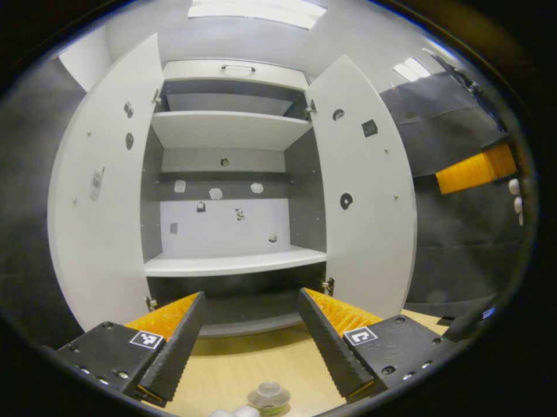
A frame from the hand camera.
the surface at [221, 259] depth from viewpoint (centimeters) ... 46.6
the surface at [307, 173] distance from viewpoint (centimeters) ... 57.8
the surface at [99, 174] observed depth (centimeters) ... 15.2
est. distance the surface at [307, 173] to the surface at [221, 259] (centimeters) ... 39.2
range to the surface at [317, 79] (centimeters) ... 43.3
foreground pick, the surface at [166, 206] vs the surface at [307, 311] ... surface at [307, 311]
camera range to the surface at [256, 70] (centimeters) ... 44.1
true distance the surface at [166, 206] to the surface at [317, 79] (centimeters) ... 68.9
